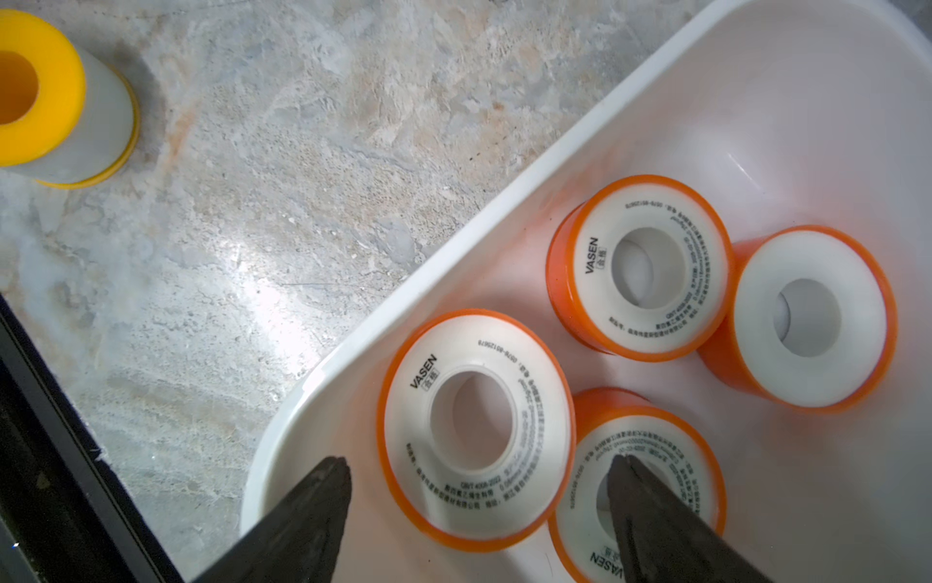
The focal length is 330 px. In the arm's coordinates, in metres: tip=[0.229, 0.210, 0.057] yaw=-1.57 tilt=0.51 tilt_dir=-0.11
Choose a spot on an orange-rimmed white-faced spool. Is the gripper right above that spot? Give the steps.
Orange-rimmed white-faced spool: pixel (483, 389)
Where the gripper would land: (468, 418)
Gap right in the picture ≈ 0.006 m
Gap up in the picture ≈ 0.012 m
Picture right, in the arm's axes = (cos(yaw), sin(yaw)) = (cos(-1.57), sin(-1.57)) = (0.001, -1.000)
Picture up, in the arm's axes = (-sin(yaw), cos(yaw)) = (1.000, 0.001)
Move = gap right × picture right + gap up × picture up = 0.006 × (0.001, -1.000) + 0.012 × (1.000, 0.001) = (0.012, -0.006) m
Goal = tip + move = (0.229, 0.210) + (0.012, -0.006) = (0.241, 0.204) m
Distance to move = √(0.012² + (-0.006)²) = 0.013 m
Lined up (within 0.02 m)? 0.013 < 0.02, so yes
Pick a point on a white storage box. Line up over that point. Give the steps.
White storage box: pixel (778, 108)
Where the gripper would land: (468, 418)
Gap right in the picture ≈ 0.124 m
Gap up in the picture ≈ 0.123 m
Picture right, in the arm's axes = (cos(yaw), sin(yaw)) = (cos(-1.57), sin(-1.57)) = (0.001, -1.000)
Picture up, in the arm's axes = (-sin(yaw), cos(yaw)) = (1.000, 0.001)
Move = gap right × picture right + gap up × picture up = 0.124 × (0.001, -1.000) + 0.123 × (1.000, 0.001) = (0.123, -0.124) m
Goal = tip + move = (0.229, 0.210) + (0.123, -0.124) = (0.352, 0.086) m
Distance to move = √(0.123² + (-0.124)²) = 0.175 m
Lined up before the move (within 0.02 m)? 0.175 ≥ 0.02, so no
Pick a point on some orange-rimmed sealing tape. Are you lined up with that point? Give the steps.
Orange-rimmed sealing tape: pixel (648, 213)
Where the gripper would land: (468, 418)
Gap right in the picture ≈ 0.069 m
Gap up in the picture ≈ 0.081 m
Picture right, in the arm's axes = (cos(yaw), sin(yaw)) = (cos(-1.57), sin(-1.57)) = (0.001, -1.000)
Picture up, in the arm's axes = (-sin(yaw), cos(yaw)) = (1.000, 0.001)
Move = gap right × picture right + gap up × picture up = 0.069 × (0.001, -1.000) + 0.081 × (1.000, 0.001) = (0.081, -0.069) m
Goal = tip + move = (0.229, 0.210) + (0.081, -0.069) = (0.310, 0.141) m
Distance to move = √(0.081² + (-0.069)²) = 0.106 m
Lined up (within 0.02 m)? 0.106 ≥ 0.02, so no
